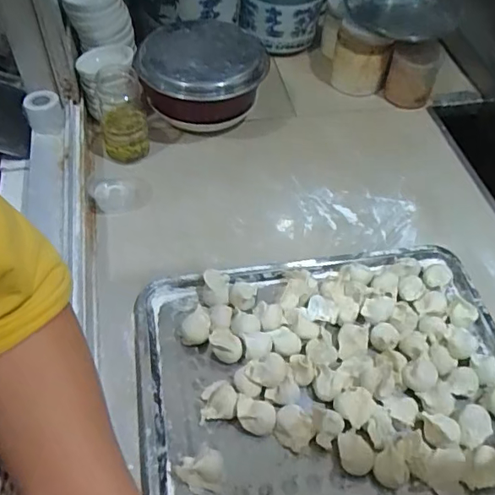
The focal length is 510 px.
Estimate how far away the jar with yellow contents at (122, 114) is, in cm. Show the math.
Edge pixels: (114, 64), (130, 162)
Actual size ~ 14.8 cm
Size in pixels = sqrt((130 - 114)**2 + (162 - 64)**2) = 99 px
Distance from the camera = focal length * actual size / size in pixels = 510 * 14.8 / 99 = 76.2 cm
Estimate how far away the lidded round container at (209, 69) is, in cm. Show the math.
Edge pixels: (133, 65), (270, 65)
Actual size ~ 21.8 cm
Size in pixels = 270 - 133 = 137 px
Distance from the camera = focal length * actual size / size in pixels = 510 * 21.8 / 137 = 81.2 cm
